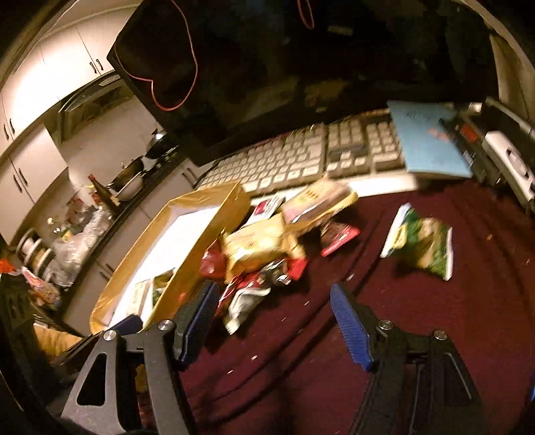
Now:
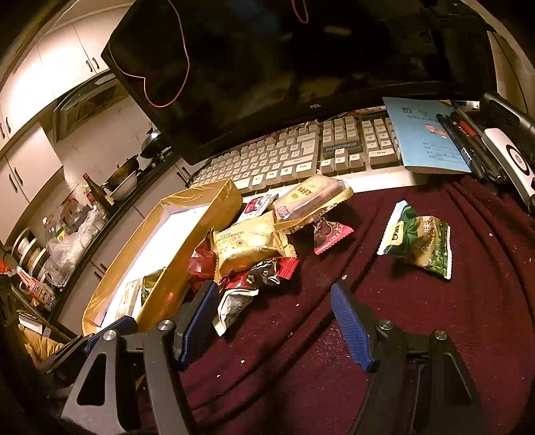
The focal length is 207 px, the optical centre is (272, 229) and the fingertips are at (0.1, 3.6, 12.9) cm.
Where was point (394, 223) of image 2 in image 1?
[397, 226]
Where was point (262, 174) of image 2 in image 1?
[270, 177]
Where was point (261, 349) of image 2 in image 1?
[272, 346]
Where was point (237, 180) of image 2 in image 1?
[245, 182]
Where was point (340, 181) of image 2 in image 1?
[346, 186]
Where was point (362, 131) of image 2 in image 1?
[367, 135]
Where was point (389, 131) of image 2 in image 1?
[393, 135]
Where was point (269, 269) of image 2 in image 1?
[278, 270]
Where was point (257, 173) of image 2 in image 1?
[265, 176]
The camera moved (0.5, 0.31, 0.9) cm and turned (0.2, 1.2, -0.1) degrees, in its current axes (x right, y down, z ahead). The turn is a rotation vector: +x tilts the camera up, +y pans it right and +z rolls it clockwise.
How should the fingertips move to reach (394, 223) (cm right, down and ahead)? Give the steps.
In image 1: (397, 226)
Lens distortion: too large to triangulate
Depth ≈ 13.4 cm
Right of the camera ≈ 9.1 cm
Down from the camera ≈ -0.5 cm
From the fingertips = (right, down, depth) - fingertips = (9.1, -0.5, 13.4) - (0.1, 3.6, 12.9) = (9.0, -4.1, 0.5) cm
Would closing now pinch that exact spot? no
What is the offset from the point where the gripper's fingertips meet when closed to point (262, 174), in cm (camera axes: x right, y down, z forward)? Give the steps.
In image 1: (270, 177)
Lens distortion: small
Corrected for the turn = (270, 177) rotated by (-0.2, -1.2, 0.1) degrees = (266, 178)
Parallax in x = 266 - 262 = 4 px, too small to triangulate
Depth ≈ 30.1 cm
Right of the camera ≈ -1.5 cm
Down from the camera ≈ -8.2 cm
From the fingertips = (right, down, depth) - fingertips = (-1.5, -8.2, 30.1) - (0.1, 3.6, 12.9) = (-1.6, -11.8, 17.2) cm
Would closing now pinch that exact spot? no
